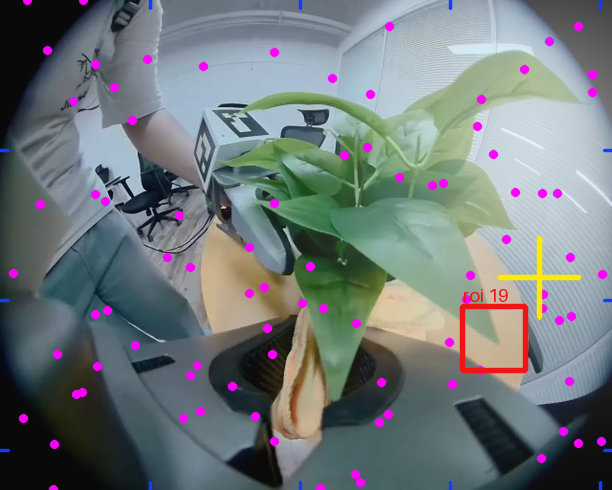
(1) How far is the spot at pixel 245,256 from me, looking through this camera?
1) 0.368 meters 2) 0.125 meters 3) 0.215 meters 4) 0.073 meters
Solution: 3
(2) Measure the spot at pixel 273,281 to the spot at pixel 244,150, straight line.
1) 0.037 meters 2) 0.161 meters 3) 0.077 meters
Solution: 2
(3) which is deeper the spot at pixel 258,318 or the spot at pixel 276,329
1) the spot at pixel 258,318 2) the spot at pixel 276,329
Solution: 1
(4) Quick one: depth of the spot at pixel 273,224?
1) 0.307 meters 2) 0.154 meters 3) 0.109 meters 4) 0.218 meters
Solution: 3
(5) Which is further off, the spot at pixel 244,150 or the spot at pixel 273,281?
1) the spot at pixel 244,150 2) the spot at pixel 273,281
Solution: 2
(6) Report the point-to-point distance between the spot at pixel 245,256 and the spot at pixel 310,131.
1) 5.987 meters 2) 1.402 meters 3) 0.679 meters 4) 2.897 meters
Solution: 2
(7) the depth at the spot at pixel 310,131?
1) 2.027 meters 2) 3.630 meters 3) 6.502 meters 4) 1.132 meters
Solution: 4
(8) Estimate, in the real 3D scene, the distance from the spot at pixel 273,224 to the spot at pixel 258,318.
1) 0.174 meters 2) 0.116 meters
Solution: 2
